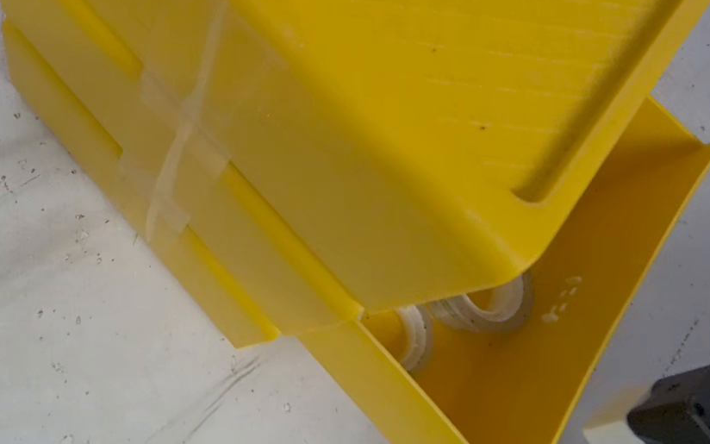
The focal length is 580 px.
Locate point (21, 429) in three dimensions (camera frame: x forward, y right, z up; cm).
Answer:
(27.5, -17.0, -10.3)

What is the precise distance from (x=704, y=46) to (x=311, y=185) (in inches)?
20.76

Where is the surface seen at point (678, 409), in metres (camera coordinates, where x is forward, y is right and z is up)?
(0.254, 0.104, -0.059)

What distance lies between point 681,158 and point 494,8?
0.190 m

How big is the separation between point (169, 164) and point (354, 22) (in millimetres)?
109

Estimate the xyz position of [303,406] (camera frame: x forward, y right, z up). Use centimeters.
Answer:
(35.1, -3.2, -9.8)

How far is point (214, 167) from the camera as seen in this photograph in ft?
0.669

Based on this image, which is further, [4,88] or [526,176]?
[4,88]

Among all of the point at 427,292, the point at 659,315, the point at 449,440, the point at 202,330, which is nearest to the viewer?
the point at 427,292

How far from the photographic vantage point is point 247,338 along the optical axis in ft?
0.985

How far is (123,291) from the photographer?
316 millimetres

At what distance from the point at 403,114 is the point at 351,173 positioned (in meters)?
0.021

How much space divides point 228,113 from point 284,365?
206 mm

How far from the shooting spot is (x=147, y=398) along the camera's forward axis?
0.309 metres

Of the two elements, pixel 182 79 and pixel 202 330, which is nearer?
pixel 182 79

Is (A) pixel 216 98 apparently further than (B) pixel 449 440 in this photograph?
No

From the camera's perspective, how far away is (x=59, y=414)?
285 millimetres

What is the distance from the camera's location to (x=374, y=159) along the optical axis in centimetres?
15.2

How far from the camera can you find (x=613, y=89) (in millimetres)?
184

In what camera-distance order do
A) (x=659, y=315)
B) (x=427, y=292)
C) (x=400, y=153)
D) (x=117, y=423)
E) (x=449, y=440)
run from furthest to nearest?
(x=659, y=315)
(x=117, y=423)
(x=449, y=440)
(x=427, y=292)
(x=400, y=153)

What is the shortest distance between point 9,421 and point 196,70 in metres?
0.217

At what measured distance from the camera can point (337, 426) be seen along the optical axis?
35.7cm

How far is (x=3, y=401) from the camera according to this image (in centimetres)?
27.3
